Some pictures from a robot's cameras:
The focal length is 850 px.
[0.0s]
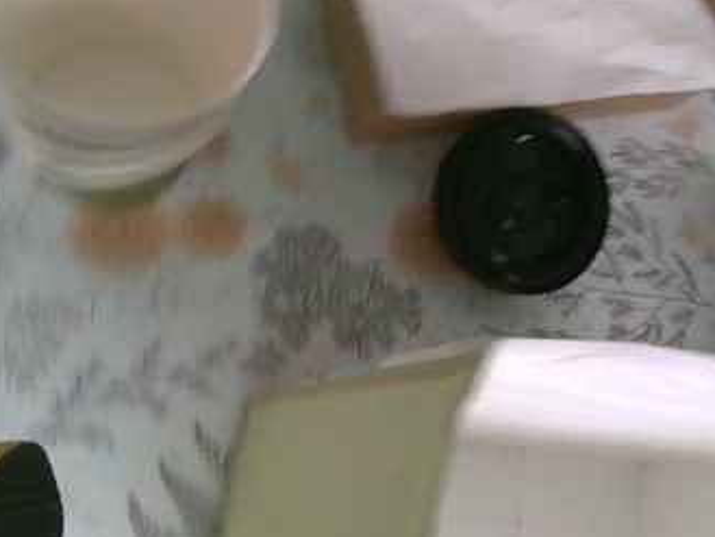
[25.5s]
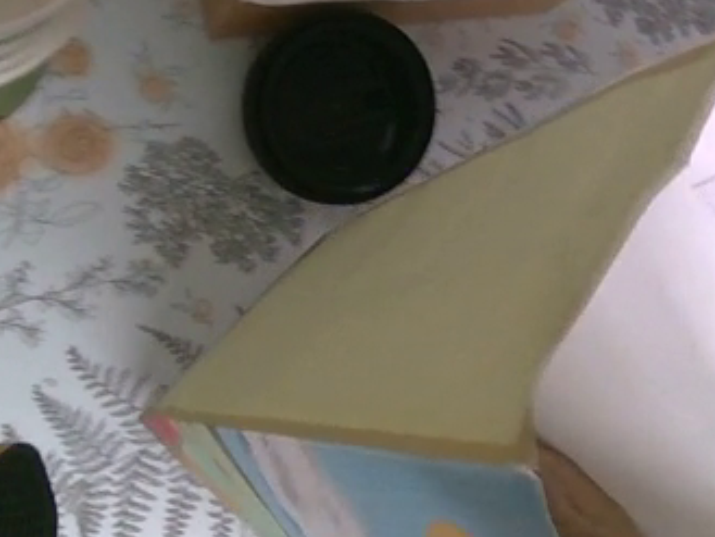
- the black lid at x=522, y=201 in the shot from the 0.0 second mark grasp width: 0.09 m
